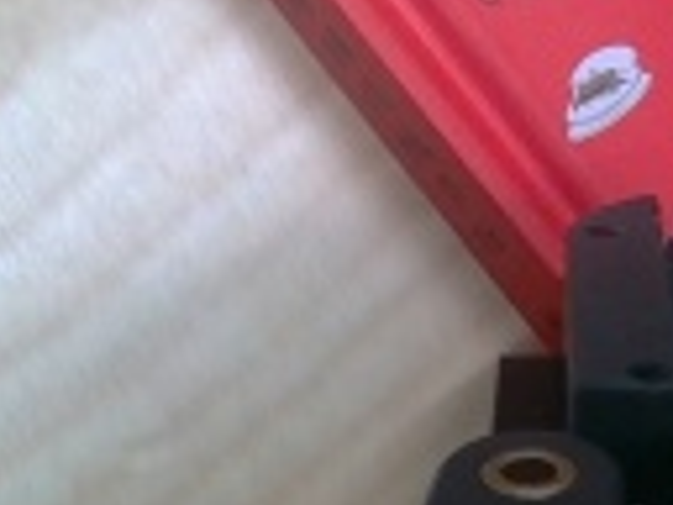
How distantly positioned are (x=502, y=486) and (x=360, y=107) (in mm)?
51

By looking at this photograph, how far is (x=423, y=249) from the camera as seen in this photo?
0.113m

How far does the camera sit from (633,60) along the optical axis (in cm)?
10.3

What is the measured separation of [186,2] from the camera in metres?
0.119

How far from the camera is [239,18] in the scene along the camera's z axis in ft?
0.385

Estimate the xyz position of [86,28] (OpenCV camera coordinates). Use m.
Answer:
(-0.023, -0.021, 0.115)

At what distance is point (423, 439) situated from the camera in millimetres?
112

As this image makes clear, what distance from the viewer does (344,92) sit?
0.112 meters

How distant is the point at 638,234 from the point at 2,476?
0.057m

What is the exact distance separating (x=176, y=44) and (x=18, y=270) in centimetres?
2.7

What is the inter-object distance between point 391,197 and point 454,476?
47 mm

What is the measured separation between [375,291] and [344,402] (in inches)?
0.45

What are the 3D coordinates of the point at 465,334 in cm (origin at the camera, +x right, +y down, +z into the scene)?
(1.3, 0.8, 11.4)

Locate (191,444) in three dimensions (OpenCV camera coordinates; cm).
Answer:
(-1.2, 1.7, 10.7)

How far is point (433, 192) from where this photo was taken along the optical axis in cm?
10.9

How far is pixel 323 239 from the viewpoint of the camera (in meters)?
0.115

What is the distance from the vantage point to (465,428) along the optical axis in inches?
4.45
